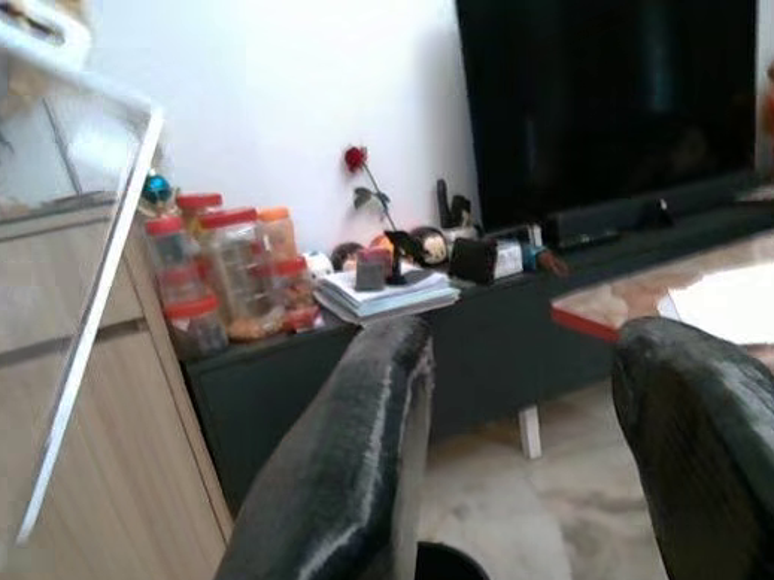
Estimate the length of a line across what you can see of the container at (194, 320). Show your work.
Physical size ~ 10.4 cm
Edge pixels: (189, 301), (205, 355)
Size in the image = sqrt((205 - 189)**2 + (355 - 301)**2) = 56 px
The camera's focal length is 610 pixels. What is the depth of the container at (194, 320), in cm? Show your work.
Distance from the camera = focal length * physical size / size in the image = 610 * 10.4 / 56 = 113.3 cm
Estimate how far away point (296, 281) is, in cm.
131.1
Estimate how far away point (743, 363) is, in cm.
7.3
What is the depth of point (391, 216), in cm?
157.5
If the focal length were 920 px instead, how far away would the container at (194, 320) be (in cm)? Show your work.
Distance from the camera = focal length * physical size / size in the image = 920 * 10.4 / 56 = 170.9 cm
